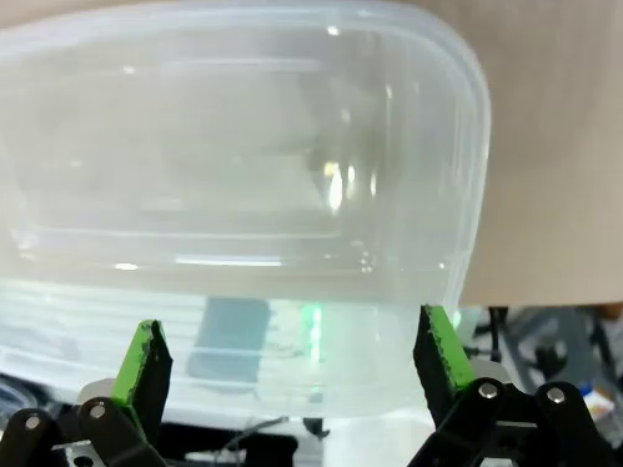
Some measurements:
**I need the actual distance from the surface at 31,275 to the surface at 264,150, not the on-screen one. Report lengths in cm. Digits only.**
23.7

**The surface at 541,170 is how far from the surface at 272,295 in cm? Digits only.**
19.7

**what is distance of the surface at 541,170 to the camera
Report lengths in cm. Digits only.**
24.5

